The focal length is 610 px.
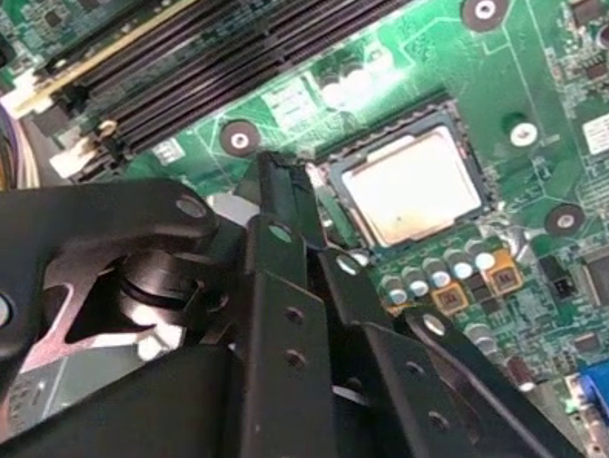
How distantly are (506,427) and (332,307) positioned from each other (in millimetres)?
35

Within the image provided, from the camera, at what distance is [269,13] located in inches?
6.30

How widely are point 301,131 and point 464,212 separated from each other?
56 millimetres

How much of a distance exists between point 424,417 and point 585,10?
0.129m

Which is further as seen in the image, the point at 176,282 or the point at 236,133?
the point at 236,133

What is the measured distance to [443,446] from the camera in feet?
0.269

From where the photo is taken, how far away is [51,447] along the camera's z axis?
0.059 meters

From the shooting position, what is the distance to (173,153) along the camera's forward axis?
184mm

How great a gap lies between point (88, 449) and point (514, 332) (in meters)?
0.195

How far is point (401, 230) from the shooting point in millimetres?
194

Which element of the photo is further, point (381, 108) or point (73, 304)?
point (381, 108)

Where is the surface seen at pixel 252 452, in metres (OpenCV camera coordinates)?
(-0.006, 0.024, 0.065)

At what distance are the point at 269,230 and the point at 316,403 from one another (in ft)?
0.154

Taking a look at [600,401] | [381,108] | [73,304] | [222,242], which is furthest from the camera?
[600,401]

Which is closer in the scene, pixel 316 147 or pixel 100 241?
pixel 100 241

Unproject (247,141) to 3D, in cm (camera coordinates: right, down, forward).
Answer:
(-1.7, -2.6, 18.3)

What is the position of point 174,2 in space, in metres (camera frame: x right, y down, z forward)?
(-0.028, -0.049, 0.129)

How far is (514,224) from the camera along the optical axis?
0.672 feet

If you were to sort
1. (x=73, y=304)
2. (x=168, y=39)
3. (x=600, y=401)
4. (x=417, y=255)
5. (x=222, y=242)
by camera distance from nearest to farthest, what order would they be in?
(x=73, y=304) < (x=222, y=242) < (x=168, y=39) < (x=417, y=255) < (x=600, y=401)

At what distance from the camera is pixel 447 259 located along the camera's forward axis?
0.676 ft

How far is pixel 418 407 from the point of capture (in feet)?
0.285

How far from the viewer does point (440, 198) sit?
0.189 meters

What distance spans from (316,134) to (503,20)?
58 millimetres
